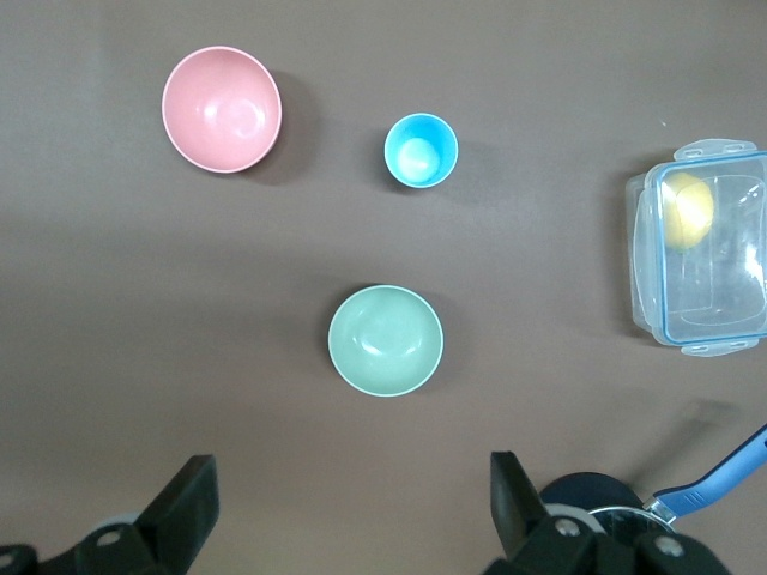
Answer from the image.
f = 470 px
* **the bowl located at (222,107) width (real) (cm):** 13.4
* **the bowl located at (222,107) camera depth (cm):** 55.2
